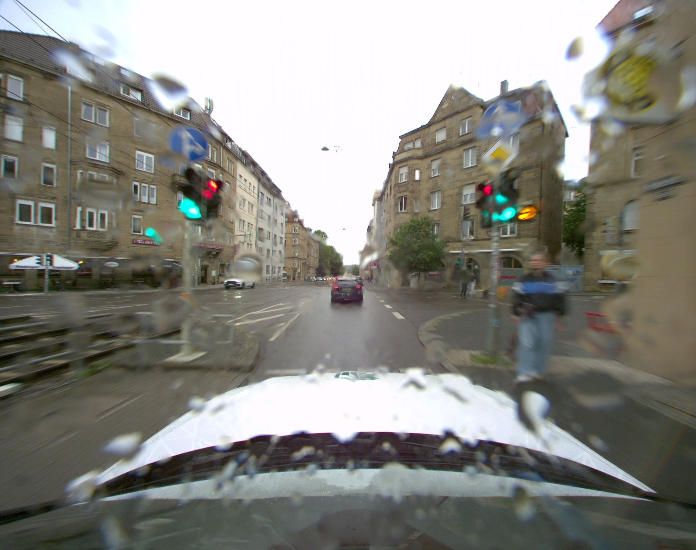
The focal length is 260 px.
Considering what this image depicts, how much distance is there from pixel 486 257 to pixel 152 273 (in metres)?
34.7

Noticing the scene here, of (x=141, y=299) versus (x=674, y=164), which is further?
(x=141, y=299)

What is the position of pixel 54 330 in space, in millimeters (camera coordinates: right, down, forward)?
(-7838, 1472, 6831)

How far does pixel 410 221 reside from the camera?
78.5 ft

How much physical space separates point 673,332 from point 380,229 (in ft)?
150

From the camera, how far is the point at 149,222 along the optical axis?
2845 centimetres

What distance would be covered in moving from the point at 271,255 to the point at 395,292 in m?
39.9

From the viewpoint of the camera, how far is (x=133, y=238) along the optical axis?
2728cm

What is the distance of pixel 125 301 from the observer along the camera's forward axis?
14.2 metres

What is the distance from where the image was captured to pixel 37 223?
74.0ft

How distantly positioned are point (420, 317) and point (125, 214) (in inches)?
1265

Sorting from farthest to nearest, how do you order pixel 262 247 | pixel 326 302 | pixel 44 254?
pixel 262 247 > pixel 44 254 > pixel 326 302

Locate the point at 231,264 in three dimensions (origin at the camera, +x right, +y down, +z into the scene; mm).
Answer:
(-18255, -1391, 39053)

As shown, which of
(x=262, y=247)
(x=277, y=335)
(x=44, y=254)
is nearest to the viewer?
(x=277, y=335)

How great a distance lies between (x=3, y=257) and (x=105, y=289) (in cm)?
730

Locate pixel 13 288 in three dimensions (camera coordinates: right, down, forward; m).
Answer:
(-26.61, 1.19, 20.43)

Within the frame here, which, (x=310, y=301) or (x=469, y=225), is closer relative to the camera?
(x=310, y=301)

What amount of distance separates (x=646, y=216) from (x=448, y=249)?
23.9 meters

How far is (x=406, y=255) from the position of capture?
22.0 m

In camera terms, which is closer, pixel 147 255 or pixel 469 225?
pixel 469 225

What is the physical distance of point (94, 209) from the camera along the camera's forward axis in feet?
80.8

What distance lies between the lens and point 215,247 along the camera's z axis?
107 ft

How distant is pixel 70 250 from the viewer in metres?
24.1
